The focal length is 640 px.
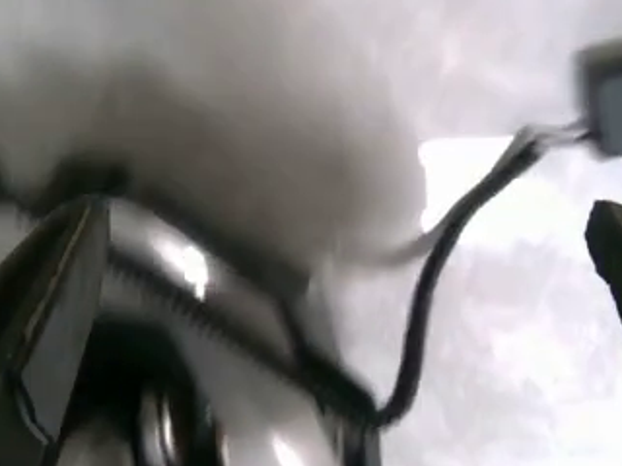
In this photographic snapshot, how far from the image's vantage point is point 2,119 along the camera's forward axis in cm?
66.8

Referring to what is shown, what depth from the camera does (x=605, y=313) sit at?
65.7 cm

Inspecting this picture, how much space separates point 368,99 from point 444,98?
2.88 inches

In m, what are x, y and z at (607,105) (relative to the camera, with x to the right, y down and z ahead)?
(0.267, -0.115, 0.573)

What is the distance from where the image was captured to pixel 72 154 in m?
0.67

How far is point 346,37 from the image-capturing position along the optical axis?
0.61 m

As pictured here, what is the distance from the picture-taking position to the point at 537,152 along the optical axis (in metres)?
0.61

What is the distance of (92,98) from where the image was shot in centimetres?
65.3

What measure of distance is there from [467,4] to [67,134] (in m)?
0.42

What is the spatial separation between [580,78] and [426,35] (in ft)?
0.49

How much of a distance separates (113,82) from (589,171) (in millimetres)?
480

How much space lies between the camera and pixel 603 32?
579 millimetres

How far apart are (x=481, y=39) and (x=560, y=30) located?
7.1 centimetres

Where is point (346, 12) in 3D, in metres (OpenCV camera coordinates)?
(0.034, -0.208, 0.599)

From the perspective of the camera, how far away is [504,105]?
0.61 metres

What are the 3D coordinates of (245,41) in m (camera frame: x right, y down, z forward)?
(-0.063, -0.186, 0.617)

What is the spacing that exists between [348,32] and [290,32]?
0.06 meters

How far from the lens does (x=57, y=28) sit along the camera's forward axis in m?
0.63
